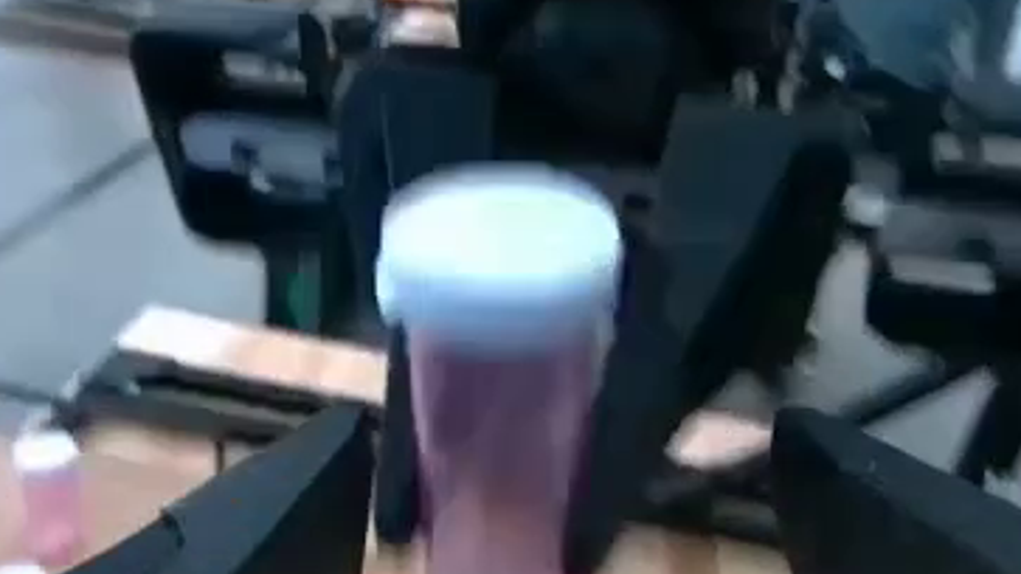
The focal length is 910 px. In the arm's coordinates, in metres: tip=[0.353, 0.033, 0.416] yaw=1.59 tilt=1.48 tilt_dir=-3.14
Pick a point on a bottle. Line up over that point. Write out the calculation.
Bottle: pixel (502, 426)
Going straight down, the gripper lands at: (590, 450)
Offset right in the image ≈ -0.011 m
Offset up in the image ≈ -0.001 m
Image right, in the arm's axes = (cos(yaw), sin(yaw)) = (cos(1.59), sin(1.59)) = (-0.019, 1.000)
Image up, in the arm's axes = (-sin(yaw), cos(yaw)) = (-1.000, -0.019)
Move = offset right · image right + offset up · image up = -0.011 · (-0.019, 1.000) + (-0.001) · (-1.000, -0.019) = (0.001, -0.011) m
Target = tip + move = (0.353, 0.033) + (0.001, -0.011) = (0.354, 0.022) m
Length of the move = √(0.001² + (-0.011)²) = 0.011 m
Lined up before moving (within 0.02 m)? 0.011 < 0.02, so yes
